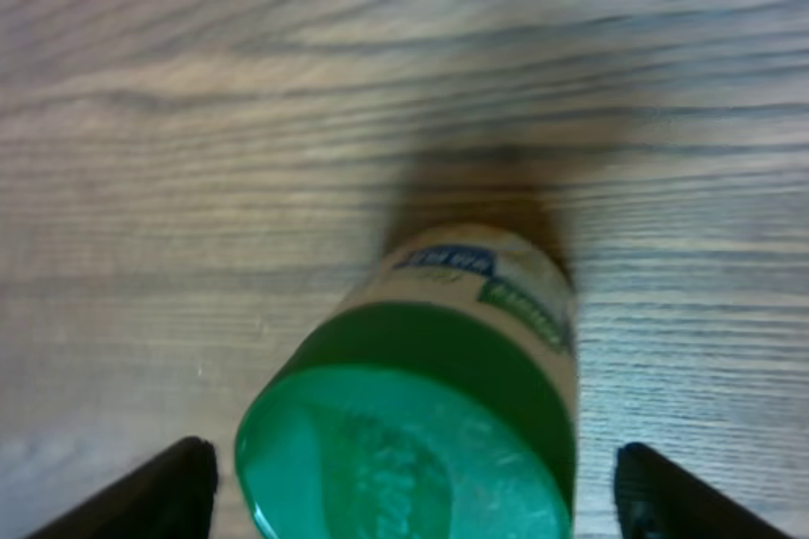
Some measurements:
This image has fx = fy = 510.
### How far across, left or right, is the green lid from the jaws?
5 mm left

